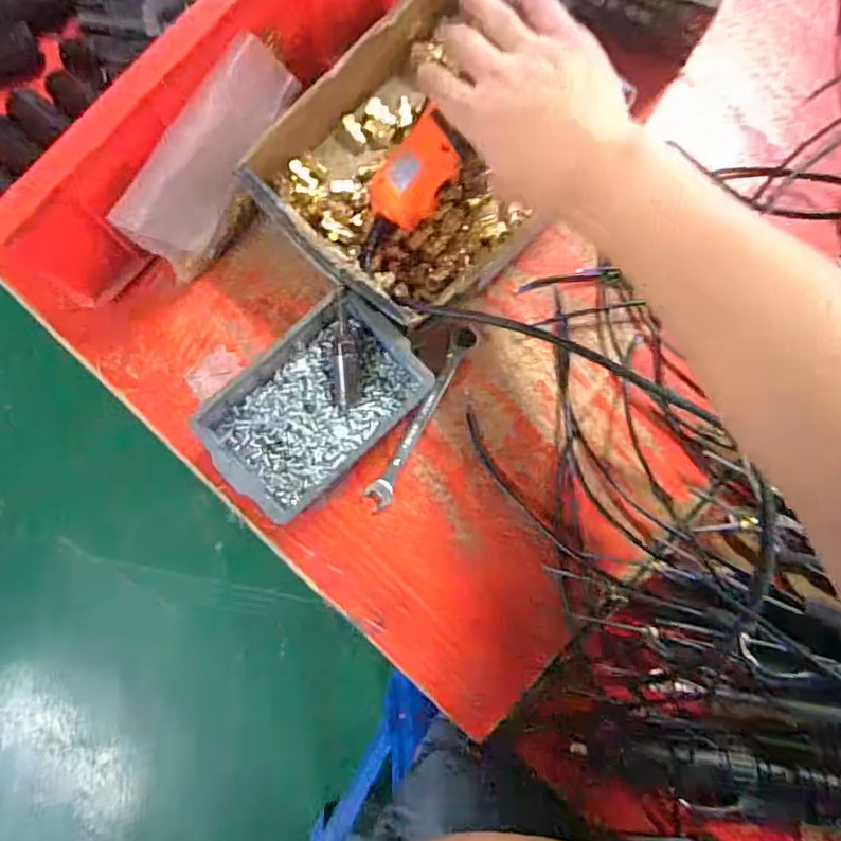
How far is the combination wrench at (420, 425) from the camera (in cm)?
47.1
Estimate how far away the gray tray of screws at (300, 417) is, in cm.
44.8
